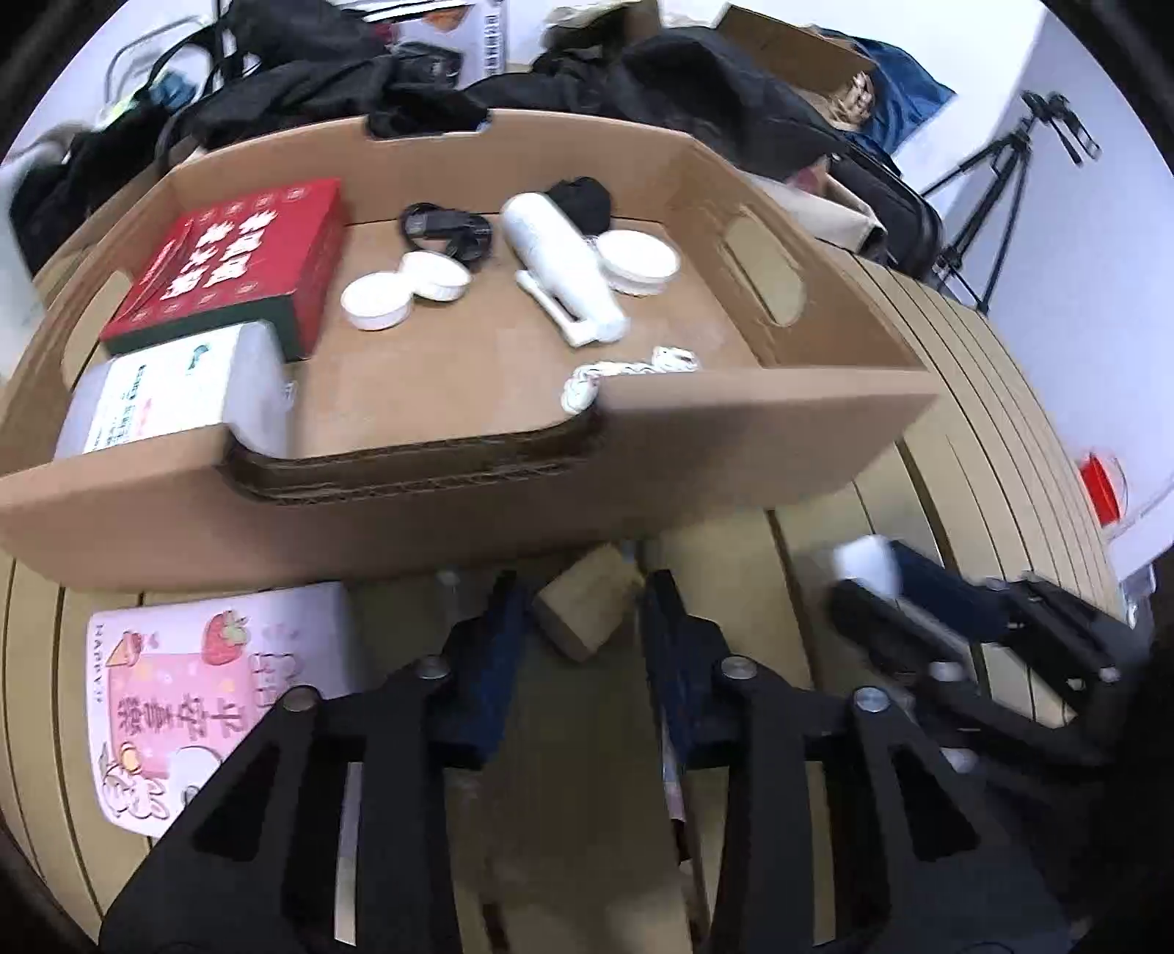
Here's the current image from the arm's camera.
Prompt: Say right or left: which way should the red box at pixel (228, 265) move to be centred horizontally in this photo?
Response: right

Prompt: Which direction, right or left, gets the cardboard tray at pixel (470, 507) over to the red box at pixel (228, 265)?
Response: left

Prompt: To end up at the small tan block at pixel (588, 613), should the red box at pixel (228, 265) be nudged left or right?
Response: right

